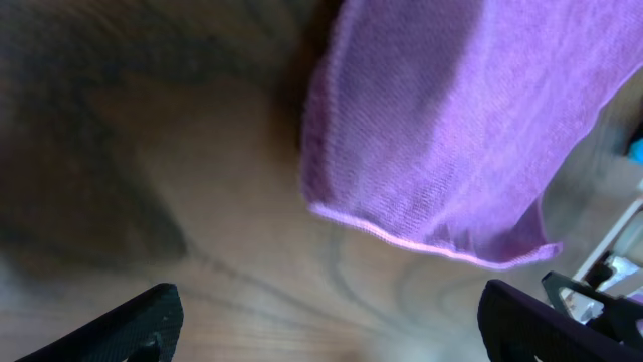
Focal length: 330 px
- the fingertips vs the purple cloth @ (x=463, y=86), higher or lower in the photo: Lower.
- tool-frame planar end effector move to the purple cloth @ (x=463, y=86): Right: 6 cm, up: 5 cm.
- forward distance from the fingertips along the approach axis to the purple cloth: 8 cm.
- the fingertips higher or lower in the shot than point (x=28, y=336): Higher.
